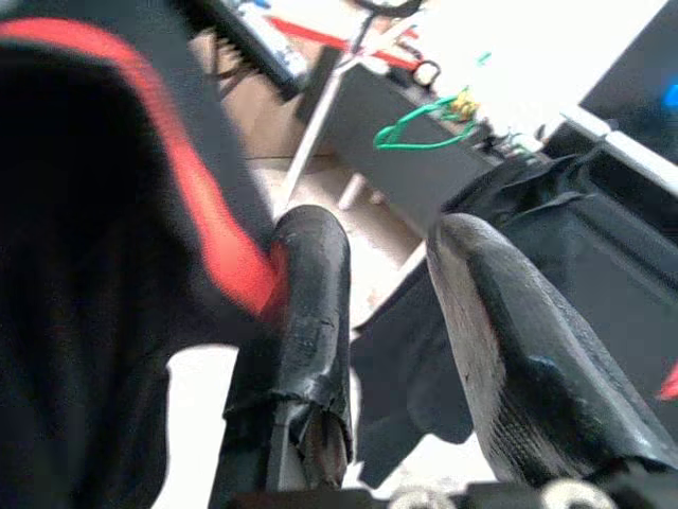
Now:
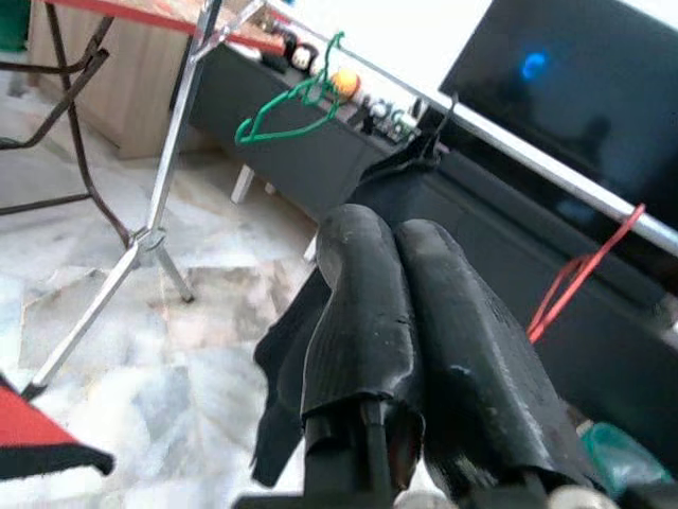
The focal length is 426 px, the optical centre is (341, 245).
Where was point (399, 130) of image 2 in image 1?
[518, 153]
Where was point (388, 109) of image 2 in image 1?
[508, 131]
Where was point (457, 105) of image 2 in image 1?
[610, 134]
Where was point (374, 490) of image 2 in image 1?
on the gripper
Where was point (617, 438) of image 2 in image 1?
out of view
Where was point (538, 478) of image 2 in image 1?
on the gripper
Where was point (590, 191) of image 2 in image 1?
out of view
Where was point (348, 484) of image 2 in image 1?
on the gripper
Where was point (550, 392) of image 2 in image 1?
on the gripper
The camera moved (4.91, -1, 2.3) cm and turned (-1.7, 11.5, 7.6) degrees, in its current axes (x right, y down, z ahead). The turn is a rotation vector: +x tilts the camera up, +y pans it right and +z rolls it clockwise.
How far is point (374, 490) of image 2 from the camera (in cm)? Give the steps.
In image 1: it moves with the camera, so can't triangulate
Depth ≈ 5.6 cm
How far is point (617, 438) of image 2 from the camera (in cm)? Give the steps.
In image 1: out of view, so can't triangulate
Depth ≈ 113.3 cm
